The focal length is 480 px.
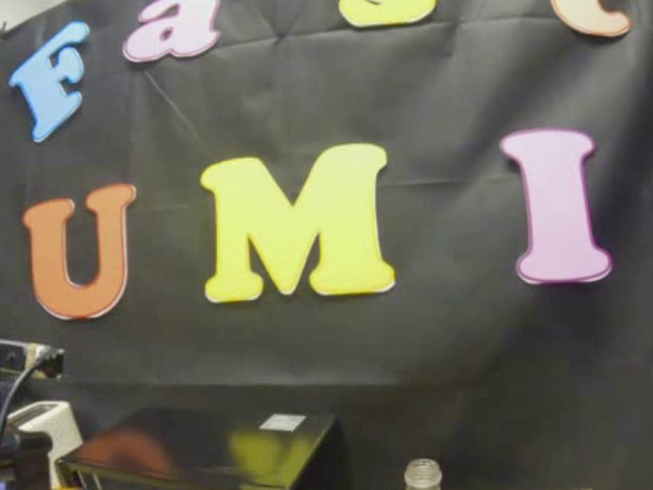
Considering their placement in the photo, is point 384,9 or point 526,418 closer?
point 526,418

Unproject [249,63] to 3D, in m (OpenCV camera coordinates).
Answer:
(-0.161, -0.437, 0.886)

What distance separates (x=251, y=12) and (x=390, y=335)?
0.841 metres

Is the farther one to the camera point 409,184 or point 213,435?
point 409,184

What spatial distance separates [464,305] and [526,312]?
10.9 centimetres

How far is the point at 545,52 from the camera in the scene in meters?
0.768

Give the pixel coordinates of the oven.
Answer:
[223,470]

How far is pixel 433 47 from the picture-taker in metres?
0.819

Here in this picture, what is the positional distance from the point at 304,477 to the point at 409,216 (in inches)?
20.37

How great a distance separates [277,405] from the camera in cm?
79.3

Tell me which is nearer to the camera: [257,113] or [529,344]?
[529,344]

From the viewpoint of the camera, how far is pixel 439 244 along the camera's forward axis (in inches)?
30.17

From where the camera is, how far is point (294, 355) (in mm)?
796

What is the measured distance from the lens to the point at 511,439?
2.272 feet

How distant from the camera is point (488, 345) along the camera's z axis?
2.376 ft

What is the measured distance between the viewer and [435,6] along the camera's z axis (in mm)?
832

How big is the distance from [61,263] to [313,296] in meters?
0.578

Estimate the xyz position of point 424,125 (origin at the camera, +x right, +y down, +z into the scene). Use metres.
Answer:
(0.170, -0.252, 0.803)
